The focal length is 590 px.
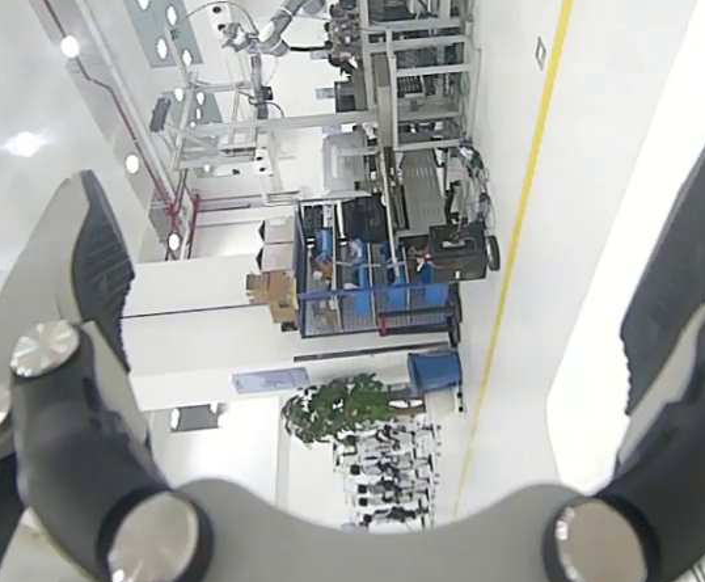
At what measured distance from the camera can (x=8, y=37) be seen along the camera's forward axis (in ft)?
16.954

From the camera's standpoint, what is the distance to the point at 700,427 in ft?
0.232

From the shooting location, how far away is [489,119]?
378.5 cm

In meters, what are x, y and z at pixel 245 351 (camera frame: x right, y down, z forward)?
(-1.038, 0.506, 6.244)

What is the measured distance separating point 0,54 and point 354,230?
3.650 m

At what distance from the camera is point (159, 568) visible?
6.5cm

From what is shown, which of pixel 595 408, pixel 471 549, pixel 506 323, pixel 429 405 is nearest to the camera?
pixel 471 549

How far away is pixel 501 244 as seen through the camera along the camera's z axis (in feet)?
13.067

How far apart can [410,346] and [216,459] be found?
127.60 inches

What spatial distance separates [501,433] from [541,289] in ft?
5.934

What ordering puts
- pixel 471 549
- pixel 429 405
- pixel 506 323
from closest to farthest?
1. pixel 471 549
2. pixel 506 323
3. pixel 429 405

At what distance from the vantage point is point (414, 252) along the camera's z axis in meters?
4.755

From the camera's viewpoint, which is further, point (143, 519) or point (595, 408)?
point (595, 408)

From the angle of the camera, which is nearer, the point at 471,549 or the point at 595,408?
the point at 471,549

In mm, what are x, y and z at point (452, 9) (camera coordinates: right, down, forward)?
(754, -2089, 3951)

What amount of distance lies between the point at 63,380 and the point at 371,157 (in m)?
4.932

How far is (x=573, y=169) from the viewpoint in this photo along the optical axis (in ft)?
8.125

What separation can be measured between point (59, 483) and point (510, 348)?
418.3 centimetres

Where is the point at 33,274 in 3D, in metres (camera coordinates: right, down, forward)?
(-0.052, -0.004, 0.101)

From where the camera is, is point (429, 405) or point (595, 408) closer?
point (595, 408)

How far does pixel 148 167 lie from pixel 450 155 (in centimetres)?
412.4

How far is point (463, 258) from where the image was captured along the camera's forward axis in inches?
169.83

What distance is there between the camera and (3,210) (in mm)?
5743
